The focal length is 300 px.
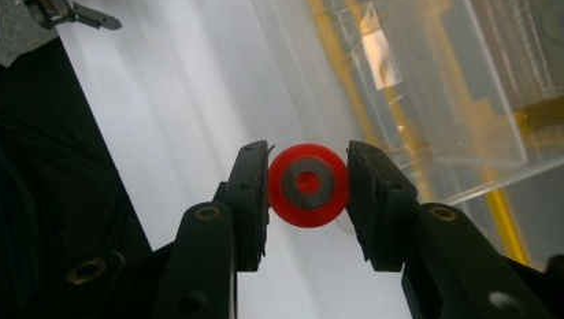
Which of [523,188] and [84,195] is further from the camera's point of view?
[84,195]

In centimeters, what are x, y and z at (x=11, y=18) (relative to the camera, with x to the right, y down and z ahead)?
(-95.0, -49.6, 104.9)

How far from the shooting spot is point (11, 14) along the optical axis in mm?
1047

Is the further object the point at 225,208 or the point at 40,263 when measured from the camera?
the point at 40,263

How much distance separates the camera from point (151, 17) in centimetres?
39.1

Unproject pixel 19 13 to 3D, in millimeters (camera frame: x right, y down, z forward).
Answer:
(-922, -516, 1048)

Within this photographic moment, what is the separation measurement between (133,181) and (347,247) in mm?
302

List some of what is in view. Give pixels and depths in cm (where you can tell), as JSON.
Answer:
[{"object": "small red wheel", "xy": [307, 184], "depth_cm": 9.5}, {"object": "open drawer", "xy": [434, 84]}]

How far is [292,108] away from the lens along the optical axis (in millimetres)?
403

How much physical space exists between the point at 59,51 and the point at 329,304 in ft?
1.820

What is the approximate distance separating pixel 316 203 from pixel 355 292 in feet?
1.230

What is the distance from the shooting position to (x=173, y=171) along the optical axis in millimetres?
398

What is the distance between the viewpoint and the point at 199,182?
0.401 m

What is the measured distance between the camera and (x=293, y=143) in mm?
404

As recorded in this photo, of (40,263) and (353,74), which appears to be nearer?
(353,74)

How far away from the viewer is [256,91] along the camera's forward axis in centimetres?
40.1

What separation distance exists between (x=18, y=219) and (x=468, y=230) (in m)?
0.521

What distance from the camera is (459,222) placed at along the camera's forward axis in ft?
0.219
